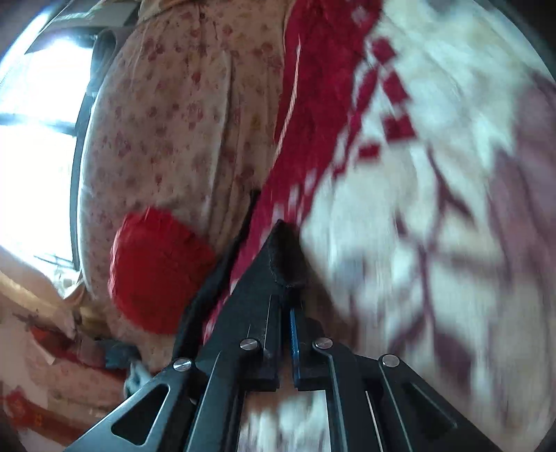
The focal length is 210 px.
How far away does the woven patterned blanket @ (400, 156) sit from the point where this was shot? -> approximately 11.0 centimetres
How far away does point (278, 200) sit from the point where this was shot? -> approximately 23.7 centimetres
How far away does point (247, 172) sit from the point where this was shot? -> approximately 39.7 centimetres
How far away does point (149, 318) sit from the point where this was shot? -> approximately 49.5 centimetres
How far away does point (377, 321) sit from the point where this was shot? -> approximately 9.8 centimetres
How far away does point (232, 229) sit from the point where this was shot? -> approximately 45.9 centimetres
